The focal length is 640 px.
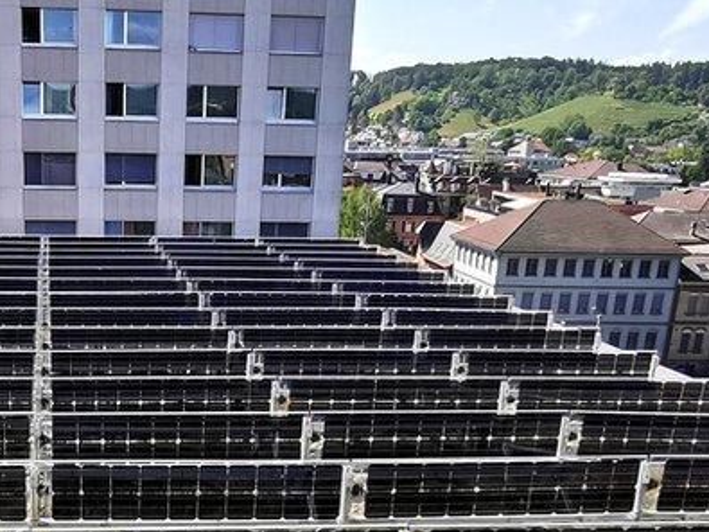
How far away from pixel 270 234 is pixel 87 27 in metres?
14.3

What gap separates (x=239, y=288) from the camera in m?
17.7

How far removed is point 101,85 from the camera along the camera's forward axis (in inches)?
1126

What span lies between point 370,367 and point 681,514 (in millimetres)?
4804

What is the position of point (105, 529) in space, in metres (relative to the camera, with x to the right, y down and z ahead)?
(-2.62, 2.76, 6.46)

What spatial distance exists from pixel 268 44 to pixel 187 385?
977 inches

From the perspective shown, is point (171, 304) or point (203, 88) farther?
point (203, 88)

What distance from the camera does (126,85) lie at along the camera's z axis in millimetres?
29033

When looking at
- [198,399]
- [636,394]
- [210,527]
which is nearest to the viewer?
[210,527]

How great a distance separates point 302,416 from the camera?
9378mm

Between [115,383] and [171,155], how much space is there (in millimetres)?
23115

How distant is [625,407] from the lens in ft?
42.1

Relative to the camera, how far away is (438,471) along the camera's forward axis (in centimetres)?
883

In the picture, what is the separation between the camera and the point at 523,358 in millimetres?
14449

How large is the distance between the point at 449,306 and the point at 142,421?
10826 millimetres

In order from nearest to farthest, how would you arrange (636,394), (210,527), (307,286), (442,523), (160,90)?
(210,527), (442,523), (636,394), (307,286), (160,90)

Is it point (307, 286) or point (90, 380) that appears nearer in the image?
point (90, 380)

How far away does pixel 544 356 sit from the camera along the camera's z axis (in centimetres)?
1458

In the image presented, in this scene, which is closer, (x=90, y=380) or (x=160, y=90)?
(x=90, y=380)

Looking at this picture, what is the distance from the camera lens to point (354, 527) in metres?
7.26

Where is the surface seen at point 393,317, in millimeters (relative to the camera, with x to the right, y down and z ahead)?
(671, 1148, 16361)

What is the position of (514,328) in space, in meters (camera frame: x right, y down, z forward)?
(3.28, 1.31, 16.66)

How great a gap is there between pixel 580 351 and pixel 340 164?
67.0ft
